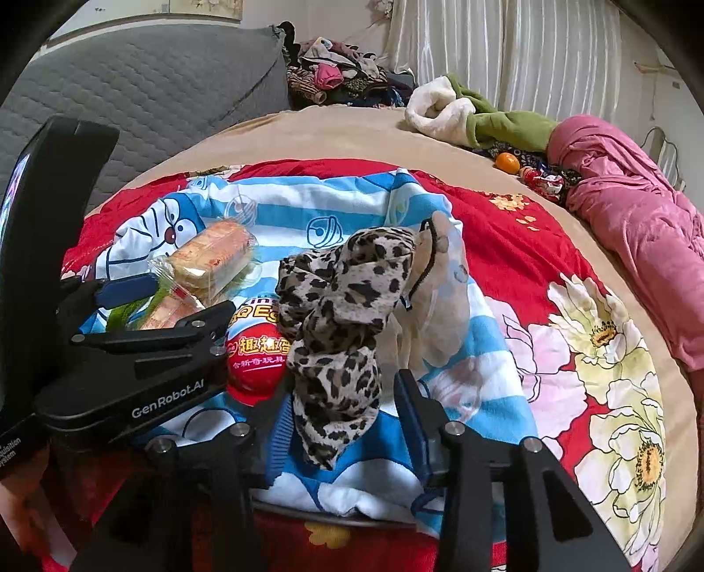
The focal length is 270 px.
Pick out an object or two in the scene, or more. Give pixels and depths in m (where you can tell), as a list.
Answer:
- beige cloth (444, 308): 0.125 m
- leopard-print scrunchie (342, 317): 0.092 m
- red flowered quilt (585, 308)

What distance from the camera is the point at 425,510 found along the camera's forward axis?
7.8 centimetres

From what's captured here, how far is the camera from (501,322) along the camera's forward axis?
19.0 centimetres

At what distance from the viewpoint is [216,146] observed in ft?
1.90

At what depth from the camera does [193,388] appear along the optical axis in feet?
0.30

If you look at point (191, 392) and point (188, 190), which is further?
point (188, 190)

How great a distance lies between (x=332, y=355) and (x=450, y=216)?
15.1cm

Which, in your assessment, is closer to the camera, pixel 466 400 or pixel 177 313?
pixel 466 400

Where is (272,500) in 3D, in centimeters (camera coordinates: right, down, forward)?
(-3.2, 8.0, 8.7)

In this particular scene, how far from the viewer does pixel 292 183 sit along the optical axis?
0.23m

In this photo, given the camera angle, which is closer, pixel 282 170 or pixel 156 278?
pixel 156 278

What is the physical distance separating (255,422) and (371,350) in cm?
5.0

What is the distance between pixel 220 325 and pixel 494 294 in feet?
0.69

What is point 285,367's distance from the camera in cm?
11.4

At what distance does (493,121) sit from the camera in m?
0.51

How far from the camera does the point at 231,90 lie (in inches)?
30.58

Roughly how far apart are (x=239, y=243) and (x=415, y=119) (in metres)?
0.81

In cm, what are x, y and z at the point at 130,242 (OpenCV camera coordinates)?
(-20.6, -6.1, 18.7)
